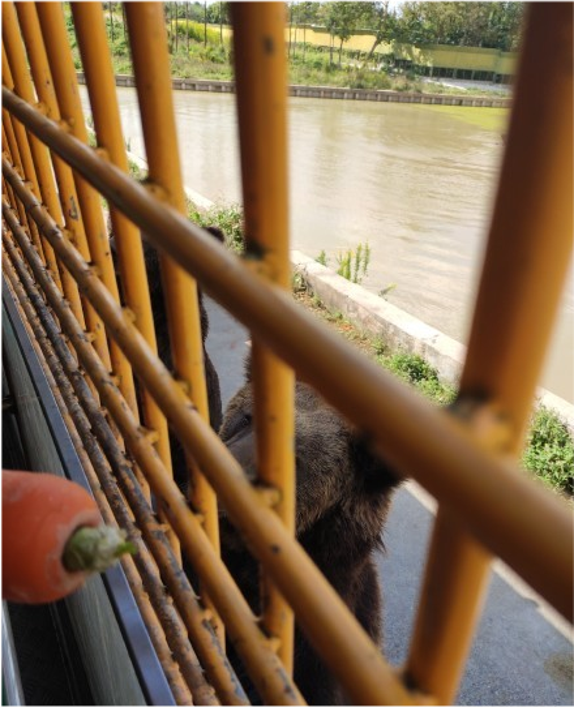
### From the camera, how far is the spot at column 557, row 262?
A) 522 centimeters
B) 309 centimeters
B)

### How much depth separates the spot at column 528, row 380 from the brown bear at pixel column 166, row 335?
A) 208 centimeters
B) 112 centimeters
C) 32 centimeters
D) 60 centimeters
B)

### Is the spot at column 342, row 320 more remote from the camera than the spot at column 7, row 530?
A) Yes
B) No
A)

